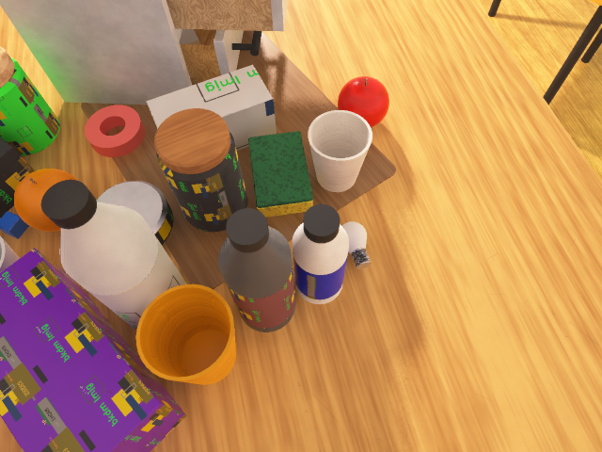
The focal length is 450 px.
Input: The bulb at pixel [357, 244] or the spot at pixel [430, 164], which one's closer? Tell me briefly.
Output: The closer one is the bulb at pixel [357, 244].
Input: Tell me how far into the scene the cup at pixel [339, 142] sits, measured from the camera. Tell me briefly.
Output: It's roughly 53.6 cm from the lens.
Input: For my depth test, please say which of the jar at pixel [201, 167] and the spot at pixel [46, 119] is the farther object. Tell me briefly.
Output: The spot at pixel [46, 119] is more distant.
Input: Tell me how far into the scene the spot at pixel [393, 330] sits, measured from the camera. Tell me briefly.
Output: I'd say 46.3 cm.
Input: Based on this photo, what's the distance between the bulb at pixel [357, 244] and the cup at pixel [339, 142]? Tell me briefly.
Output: approx 13.1 cm
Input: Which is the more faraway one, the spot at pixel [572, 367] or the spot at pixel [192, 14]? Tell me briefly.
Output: The more distant is the spot at pixel [192, 14].
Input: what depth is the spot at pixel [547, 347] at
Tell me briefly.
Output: 45.2 cm, roughly.
